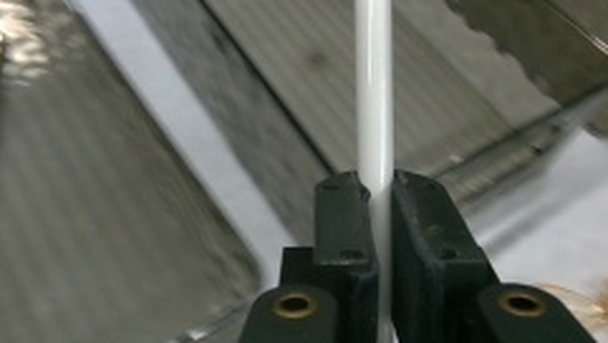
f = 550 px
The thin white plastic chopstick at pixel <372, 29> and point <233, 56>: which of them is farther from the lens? Point <233, 56>.
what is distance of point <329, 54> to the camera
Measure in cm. About 33.2 cm.
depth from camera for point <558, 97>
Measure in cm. About 27.4 cm.
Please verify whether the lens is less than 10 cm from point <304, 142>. No.
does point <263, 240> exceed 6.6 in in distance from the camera Yes.
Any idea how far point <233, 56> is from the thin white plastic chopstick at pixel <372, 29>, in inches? About 5.4 in.
